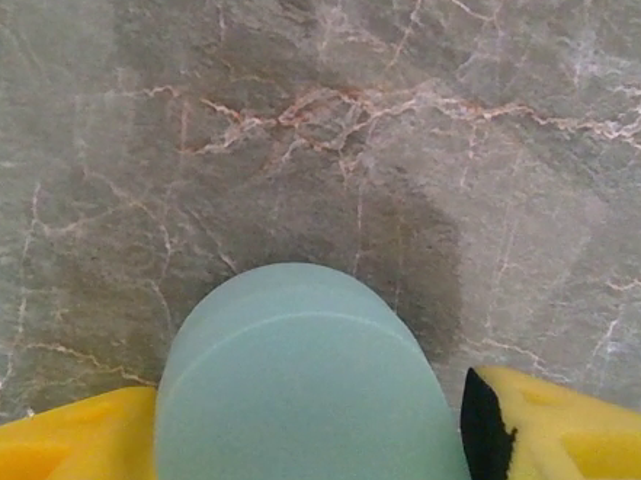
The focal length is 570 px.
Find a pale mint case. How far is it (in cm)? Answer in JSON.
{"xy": [304, 424], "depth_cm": 7.0}
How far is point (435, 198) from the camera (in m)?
0.10
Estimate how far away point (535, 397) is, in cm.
7.7
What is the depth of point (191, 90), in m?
0.09
